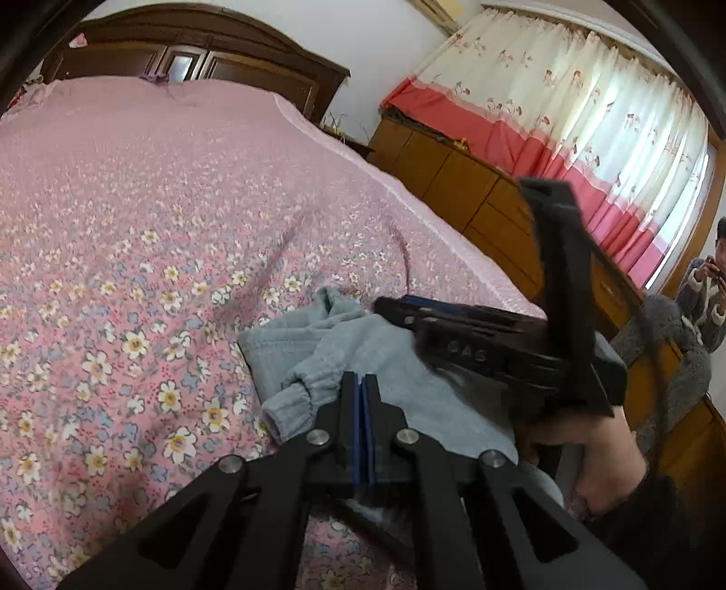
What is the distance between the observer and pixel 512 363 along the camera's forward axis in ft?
0.364

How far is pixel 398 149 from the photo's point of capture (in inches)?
75.93

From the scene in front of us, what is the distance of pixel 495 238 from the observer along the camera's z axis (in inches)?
59.23

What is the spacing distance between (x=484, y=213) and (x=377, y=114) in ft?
4.347

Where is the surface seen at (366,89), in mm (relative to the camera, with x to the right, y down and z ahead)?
(101, -1762, 1748)

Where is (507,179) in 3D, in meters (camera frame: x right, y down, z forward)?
(0.963, -0.797, 1.424)

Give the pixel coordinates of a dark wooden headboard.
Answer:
(195, 55)

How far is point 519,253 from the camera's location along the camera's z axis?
1.421 metres

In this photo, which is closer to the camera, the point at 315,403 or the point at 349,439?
the point at 349,439

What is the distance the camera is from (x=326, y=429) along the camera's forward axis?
8.2cm

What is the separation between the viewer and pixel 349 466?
0.071 meters

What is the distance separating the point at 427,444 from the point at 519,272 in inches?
65.97

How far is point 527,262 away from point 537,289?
169 millimetres

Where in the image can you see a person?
[703, 291]

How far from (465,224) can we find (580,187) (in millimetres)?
914

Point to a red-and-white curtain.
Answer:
(567, 114)

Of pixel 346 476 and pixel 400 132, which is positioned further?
pixel 400 132

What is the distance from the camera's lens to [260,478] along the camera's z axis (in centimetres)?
6.1

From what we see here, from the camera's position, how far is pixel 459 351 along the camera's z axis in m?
0.129

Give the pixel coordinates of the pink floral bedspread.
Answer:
(136, 227)

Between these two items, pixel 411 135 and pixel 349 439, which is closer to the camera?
pixel 349 439
